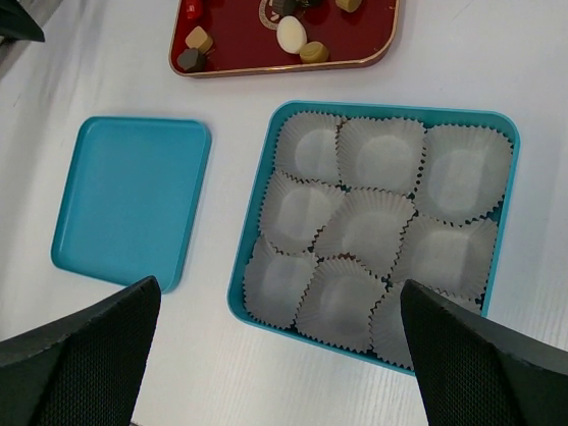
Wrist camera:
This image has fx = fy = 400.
[request] Measuring the lid's sideways offset from the gripper along the camera's right-to-left axis, is it negative or positive?
[reply] Positive
[request] If the lid were pushed directly toward the centre of the photo, which way would it move in the image, left or right?
[reply] Right
[request] Someone sees this photo directly on a screen. Which half, left or right, should they look at to find the part of the teal box near (430,116)?
[reply] Right
